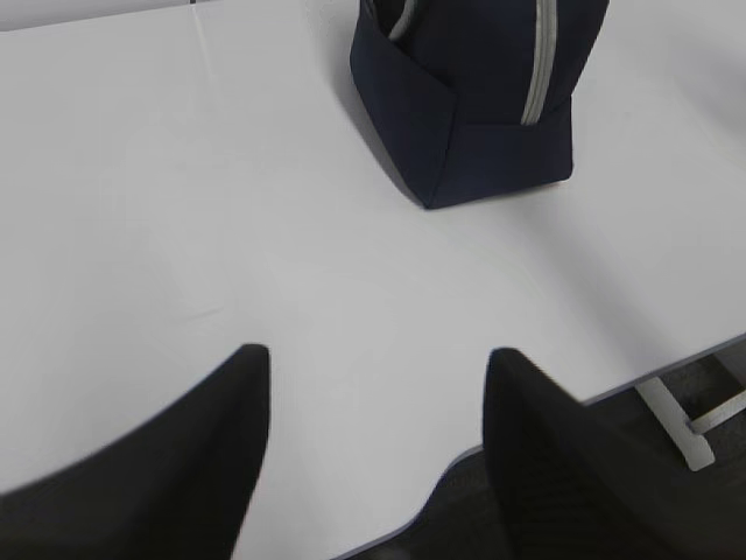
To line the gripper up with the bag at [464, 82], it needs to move 6.1 centimeters to the right.
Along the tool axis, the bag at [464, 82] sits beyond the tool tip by 32.9 centimeters.
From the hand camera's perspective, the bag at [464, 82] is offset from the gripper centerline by 4.4 centimeters up.
